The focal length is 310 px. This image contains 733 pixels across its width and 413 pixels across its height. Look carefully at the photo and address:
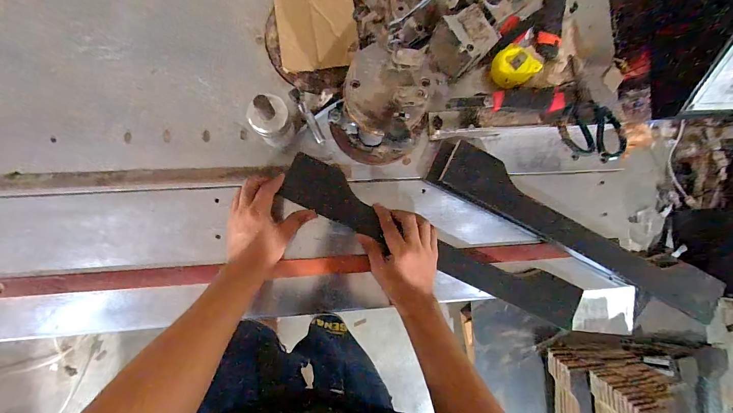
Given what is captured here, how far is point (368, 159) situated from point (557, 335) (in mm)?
1255

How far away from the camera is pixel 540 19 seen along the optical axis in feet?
1.838

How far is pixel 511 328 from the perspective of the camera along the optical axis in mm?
1267

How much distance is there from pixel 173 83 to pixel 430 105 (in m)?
0.440

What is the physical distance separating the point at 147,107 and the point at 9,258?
307 mm

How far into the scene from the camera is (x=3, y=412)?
3.694 ft

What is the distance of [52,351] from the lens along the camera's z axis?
4.011 feet

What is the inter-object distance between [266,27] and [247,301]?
1.472 ft

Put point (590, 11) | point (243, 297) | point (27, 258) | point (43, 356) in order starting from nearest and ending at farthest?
point (243, 297), point (27, 258), point (590, 11), point (43, 356)

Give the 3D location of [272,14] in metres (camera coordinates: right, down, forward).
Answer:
(-0.160, -0.327, 0.529)

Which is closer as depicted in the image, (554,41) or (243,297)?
(243,297)

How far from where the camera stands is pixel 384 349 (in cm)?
124.0

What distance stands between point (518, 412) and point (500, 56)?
4.648 ft

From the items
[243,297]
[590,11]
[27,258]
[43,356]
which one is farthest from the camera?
[43,356]

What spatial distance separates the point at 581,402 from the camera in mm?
1234

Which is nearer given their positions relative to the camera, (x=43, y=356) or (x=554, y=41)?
(x=554, y=41)

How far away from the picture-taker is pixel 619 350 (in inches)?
45.89

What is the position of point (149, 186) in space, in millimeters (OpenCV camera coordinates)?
(-355, -33, 506)

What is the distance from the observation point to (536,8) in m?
0.564

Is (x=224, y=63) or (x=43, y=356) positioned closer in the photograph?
(x=224, y=63)

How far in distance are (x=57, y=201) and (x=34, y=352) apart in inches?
47.41

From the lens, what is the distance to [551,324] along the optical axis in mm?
1312

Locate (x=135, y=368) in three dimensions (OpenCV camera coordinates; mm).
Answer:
(-237, 166, 318)
